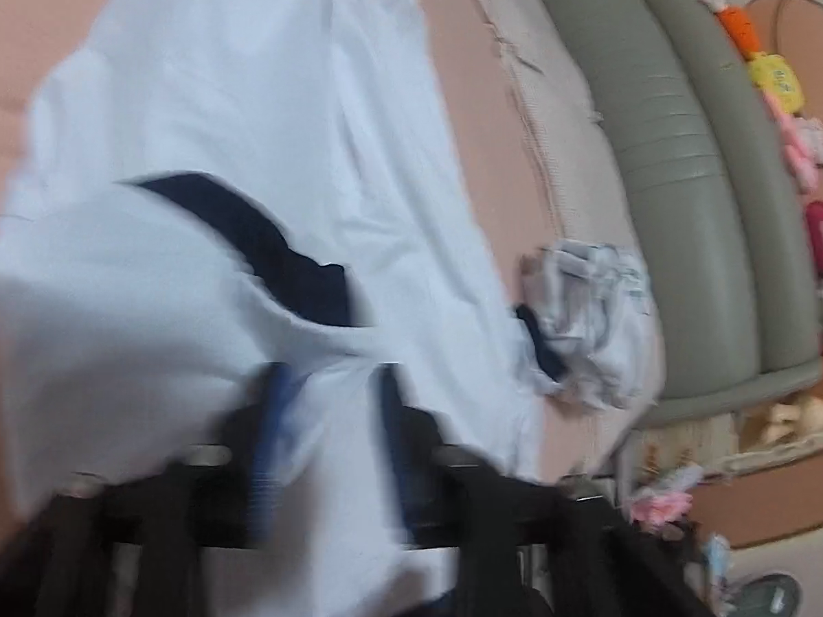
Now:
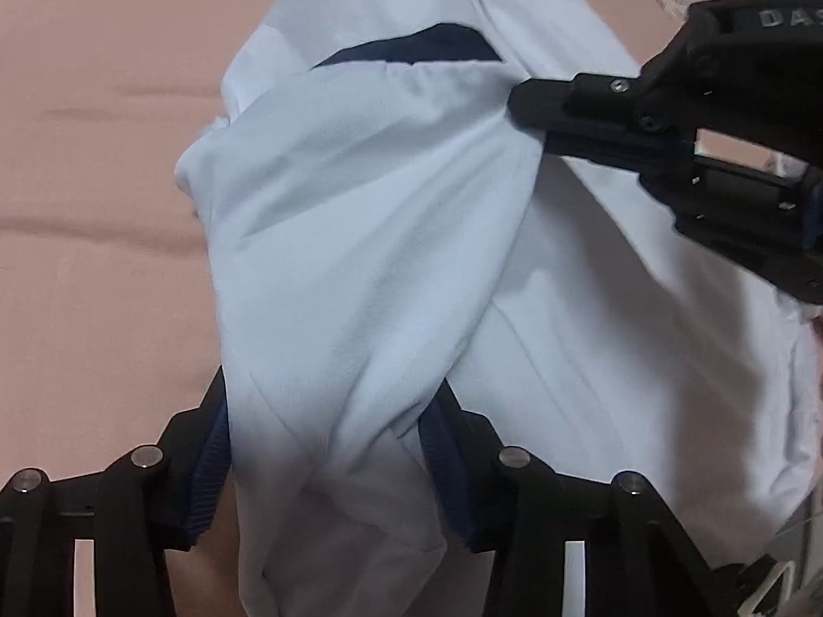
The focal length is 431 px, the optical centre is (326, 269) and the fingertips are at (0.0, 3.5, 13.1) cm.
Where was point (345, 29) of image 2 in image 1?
[177, 54]
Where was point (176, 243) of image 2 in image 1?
out of view
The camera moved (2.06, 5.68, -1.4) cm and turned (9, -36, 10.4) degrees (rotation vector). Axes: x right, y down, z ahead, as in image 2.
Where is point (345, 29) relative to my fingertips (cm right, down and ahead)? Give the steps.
Match in image 1: (177, 54)
Lens distortion: too large to triangulate
Estimated depth ≈ 17.2 cm
Right of the camera ≈ 0.9 cm
Down from the camera ≈ -10.8 cm
Offset = (right, down, depth) - fingertips = (0.9, -10.8, 17.2) - (0.0, 3.5, 13.1) = (0.9, -14.3, 4.1) cm
Between the fingers? no
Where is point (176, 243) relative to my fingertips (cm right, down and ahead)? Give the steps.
Match in image 1: out of view, so can't triangulate
Estimated depth ≈ 14.1 cm
Right of the camera ≈ -5.1 cm
Down from the camera ≈ -0.9 cm
Offset = (right, down, depth) - fingertips = (-5.1, -0.9, 14.1) - (0.0, 3.5, 13.1) = (-5.1, -4.4, 1.0) cm
Between the fingers? no
